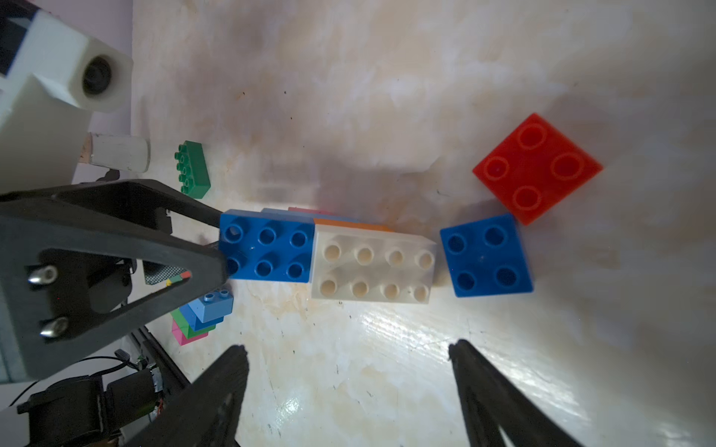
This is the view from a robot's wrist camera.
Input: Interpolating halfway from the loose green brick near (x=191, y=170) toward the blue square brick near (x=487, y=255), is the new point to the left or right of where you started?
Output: Right.
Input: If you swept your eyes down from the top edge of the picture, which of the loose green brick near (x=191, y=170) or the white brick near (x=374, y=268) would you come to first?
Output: The loose green brick.
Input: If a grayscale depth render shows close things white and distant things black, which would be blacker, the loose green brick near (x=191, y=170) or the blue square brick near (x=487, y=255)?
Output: The loose green brick.
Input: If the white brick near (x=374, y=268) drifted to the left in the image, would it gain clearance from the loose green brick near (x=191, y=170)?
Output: No.
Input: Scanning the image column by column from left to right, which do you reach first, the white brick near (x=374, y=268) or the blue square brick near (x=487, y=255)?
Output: The white brick.
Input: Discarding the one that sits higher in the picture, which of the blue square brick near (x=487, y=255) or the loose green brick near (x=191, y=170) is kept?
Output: The blue square brick.
